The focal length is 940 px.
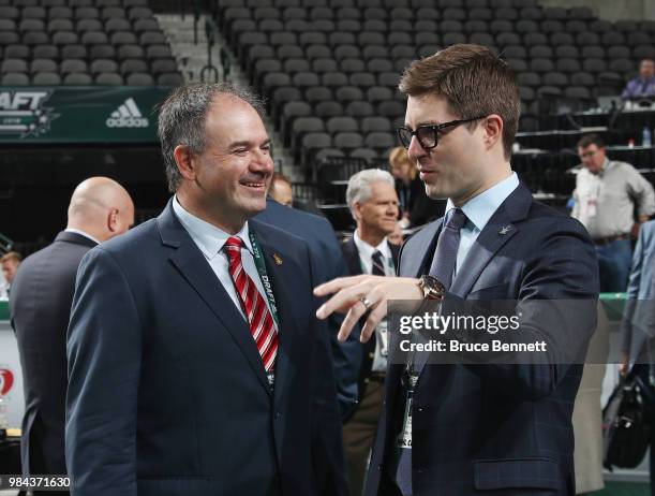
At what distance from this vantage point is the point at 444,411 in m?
1.93

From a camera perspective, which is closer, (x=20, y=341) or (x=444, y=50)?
(x=444, y=50)

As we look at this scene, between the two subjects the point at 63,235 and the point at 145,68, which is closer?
the point at 63,235

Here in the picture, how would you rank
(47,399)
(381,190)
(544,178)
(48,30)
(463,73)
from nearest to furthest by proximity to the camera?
(463,73) → (47,399) → (381,190) → (544,178) → (48,30)

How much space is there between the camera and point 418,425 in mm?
1943

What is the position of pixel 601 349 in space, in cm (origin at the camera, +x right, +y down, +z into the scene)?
(96, 35, 329)

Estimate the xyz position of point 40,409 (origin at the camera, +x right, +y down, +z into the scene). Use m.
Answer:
(-1.02, 0.57, 3.36)

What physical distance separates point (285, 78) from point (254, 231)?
37.3ft

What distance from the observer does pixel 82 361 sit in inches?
79.2

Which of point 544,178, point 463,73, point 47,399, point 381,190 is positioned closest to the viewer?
point 463,73

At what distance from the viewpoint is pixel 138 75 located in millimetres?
12542

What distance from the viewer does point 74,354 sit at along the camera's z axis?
2.04 metres

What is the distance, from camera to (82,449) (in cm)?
197

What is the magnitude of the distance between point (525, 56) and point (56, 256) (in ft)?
42.5

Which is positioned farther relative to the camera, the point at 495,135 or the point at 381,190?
the point at 381,190

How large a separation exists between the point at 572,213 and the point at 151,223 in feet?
23.7

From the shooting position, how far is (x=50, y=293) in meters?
3.37

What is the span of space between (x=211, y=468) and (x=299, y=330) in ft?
1.27

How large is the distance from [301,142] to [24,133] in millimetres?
3546

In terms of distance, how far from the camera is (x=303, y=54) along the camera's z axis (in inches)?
571

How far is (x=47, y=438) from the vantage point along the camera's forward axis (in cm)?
338

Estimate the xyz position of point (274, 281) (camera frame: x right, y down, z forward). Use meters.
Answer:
(-0.13, 0.08, 2.26)

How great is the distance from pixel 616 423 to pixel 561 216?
192cm
